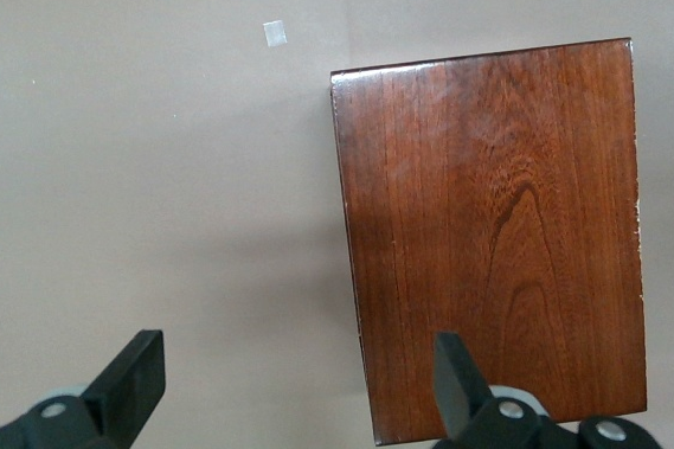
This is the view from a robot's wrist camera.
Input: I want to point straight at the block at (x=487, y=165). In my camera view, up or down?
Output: Move up in the image.
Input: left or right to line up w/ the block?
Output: Looks like right.
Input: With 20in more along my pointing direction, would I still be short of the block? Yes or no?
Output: no
